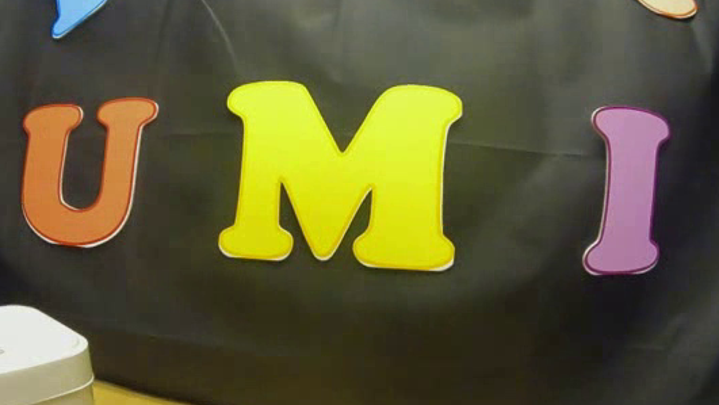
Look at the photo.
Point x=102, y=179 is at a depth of 65.7 cm.
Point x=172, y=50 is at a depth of 68.4 cm.
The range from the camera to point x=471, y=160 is 62.8 cm.
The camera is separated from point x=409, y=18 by 67.2 cm.
